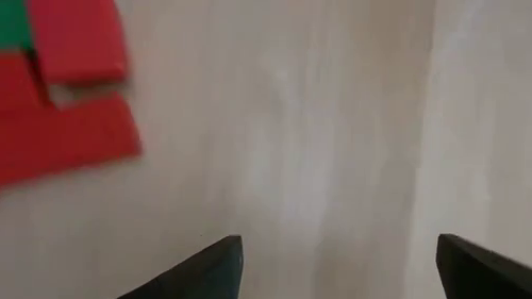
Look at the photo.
To put the red bar block at pixel x=2, y=88 at the image centre by sliding the object itself, should it move left or right? Answer in JSON. -> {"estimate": "right"}
Would nudging the red bar block at pixel x=2, y=88 a little to the left in the camera's view make the gap between the red bar block at pixel x=2, y=88 and the gripper larger or smaller? Answer in JSON. -> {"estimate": "larger"}
